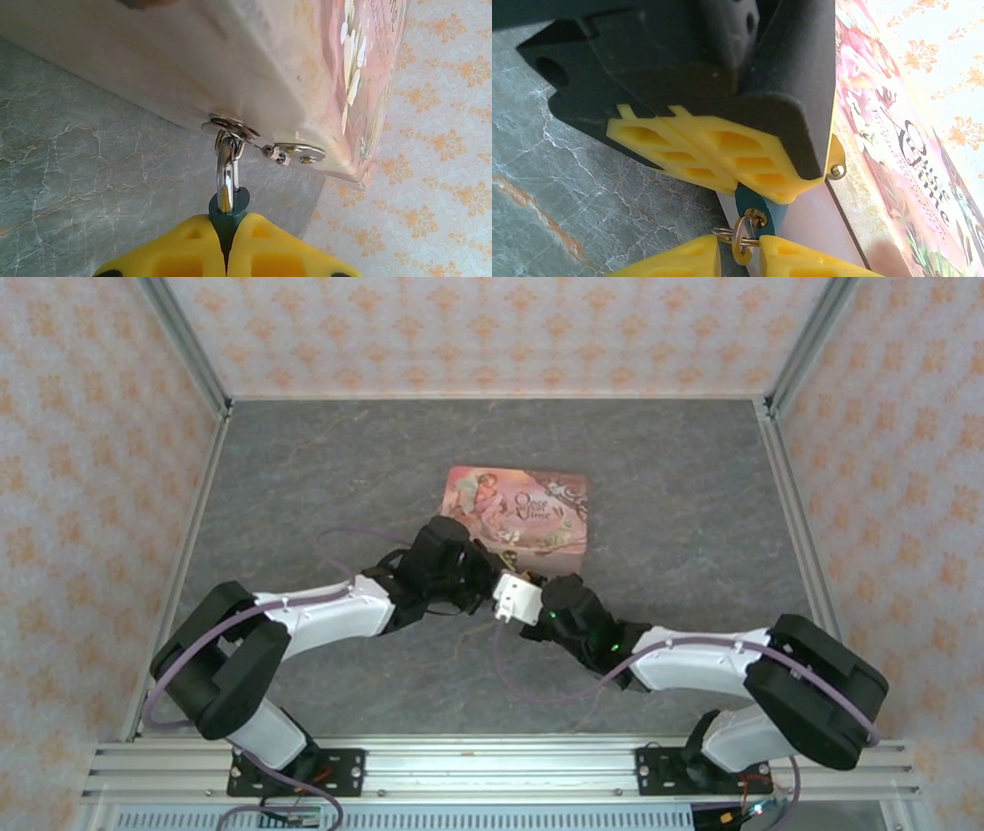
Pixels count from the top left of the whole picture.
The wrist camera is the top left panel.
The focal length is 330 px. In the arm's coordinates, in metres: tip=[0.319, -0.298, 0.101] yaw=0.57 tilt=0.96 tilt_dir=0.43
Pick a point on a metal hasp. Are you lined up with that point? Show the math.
Metal hasp: pixel (234, 131)
Where the gripper would land if it went straight down: (55, 135)
Offset right in the image ~ 0.014 m
Offset up in the image ~ 0.027 m
Image right, in the arm's axes = (cos(yaw), sin(yaw)) = (cos(0.57), sin(0.57)) = (0.842, 0.540)
Image up, in the arm's axes = (-sin(yaw), cos(yaw)) = (-0.540, 0.842)
Move = offset right * image right + offset up * image up = 0.014 * (0.842, 0.540) + 0.027 * (-0.540, 0.842) = (-0.003, 0.030) m
Goal = tip + move = (0.319, -0.298) + (-0.003, 0.030) = (0.316, -0.268) m
Length of the move = sqrt((-0.003)**2 + 0.030**2) = 0.030 m
Lined up (within 0.02 m)? 0.030 >= 0.02, so no
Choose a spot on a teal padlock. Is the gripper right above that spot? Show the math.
Teal padlock: pixel (227, 207)
Where the gripper would land if it went straight down: (55, 135)
Offset right in the image ~ 0.001 m
Offset up in the image ~ 0.011 m (measured in the arm's xy plane; from this camera angle, the point appears below the landing spot)
Image right, in the arm's axes = (cos(yaw), sin(yaw)) = (cos(0.57), sin(0.57)) = (0.842, 0.540)
Image up, in the arm's axes = (-sin(yaw), cos(yaw)) = (-0.540, 0.842)
Move = offset right * image right + offset up * image up = 0.001 * (0.842, 0.540) + 0.011 * (-0.540, 0.842) = (-0.005, 0.010) m
Goal = tip + move = (0.319, -0.298) + (-0.005, 0.010) = (0.314, -0.288) m
Length of the move = sqrt((-0.005)**2 + 0.010**2) = 0.011 m
Lined up (within 0.02 m)? 0.011 < 0.02, so yes
